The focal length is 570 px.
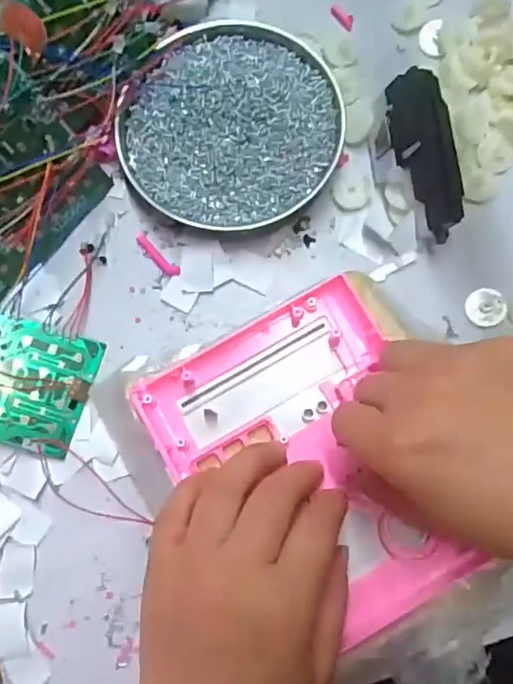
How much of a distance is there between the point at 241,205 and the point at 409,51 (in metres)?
0.158

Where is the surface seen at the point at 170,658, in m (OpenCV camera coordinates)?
(-0.035, 0.128, 0.229)

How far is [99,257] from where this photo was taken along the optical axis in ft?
1.150

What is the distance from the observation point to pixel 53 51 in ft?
1.045

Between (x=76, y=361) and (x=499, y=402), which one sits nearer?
(x=499, y=402)

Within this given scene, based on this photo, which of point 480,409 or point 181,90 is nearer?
point 480,409

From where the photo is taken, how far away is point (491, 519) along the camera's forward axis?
218 millimetres

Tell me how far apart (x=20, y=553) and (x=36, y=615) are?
0.035m

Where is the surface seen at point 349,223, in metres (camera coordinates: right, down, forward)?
(0.058, -0.074, 0.355)

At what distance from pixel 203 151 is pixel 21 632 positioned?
0.983 ft

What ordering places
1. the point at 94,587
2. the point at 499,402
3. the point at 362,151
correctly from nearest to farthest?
the point at 499,402 < the point at 94,587 < the point at 362,151

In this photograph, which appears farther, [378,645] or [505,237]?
[505,237]

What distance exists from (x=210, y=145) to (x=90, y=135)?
0.237 ft

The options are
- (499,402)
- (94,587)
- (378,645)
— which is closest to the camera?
(499,402)

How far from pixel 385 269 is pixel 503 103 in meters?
0.132

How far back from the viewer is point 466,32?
0.369m

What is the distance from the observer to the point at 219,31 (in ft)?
1.178

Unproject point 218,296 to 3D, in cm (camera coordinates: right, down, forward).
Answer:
(-2.4, -2.8, 34.9)

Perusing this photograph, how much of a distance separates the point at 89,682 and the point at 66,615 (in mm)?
37

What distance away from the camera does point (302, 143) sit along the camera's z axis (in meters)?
0.343

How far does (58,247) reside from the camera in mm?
352

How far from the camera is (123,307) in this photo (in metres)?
0.349

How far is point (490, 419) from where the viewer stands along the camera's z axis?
21.2 cm
